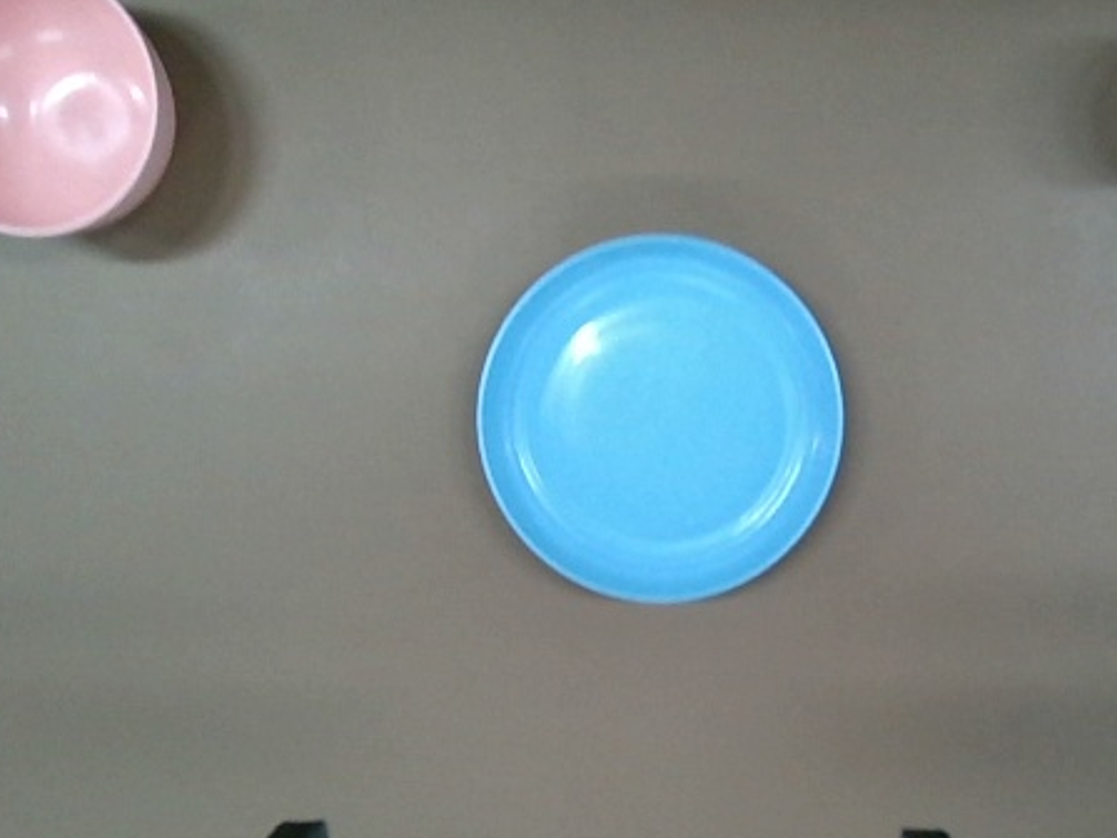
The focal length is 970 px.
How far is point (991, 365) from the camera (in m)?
0.539
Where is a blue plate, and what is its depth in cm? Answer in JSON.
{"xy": [661, 385], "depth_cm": 53.8}
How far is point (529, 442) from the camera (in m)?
0.539
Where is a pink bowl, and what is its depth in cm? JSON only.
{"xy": [28, 91], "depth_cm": 51.8}
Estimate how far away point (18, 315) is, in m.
0.548
